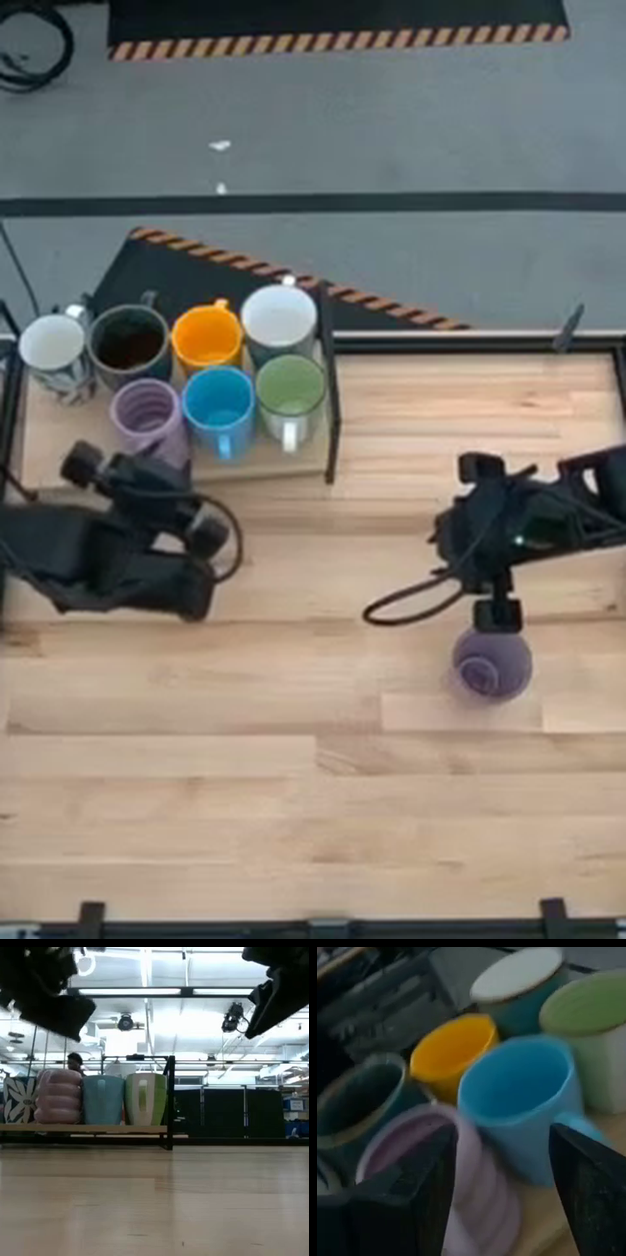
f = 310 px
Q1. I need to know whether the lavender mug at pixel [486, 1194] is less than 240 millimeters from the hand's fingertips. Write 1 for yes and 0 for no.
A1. 1

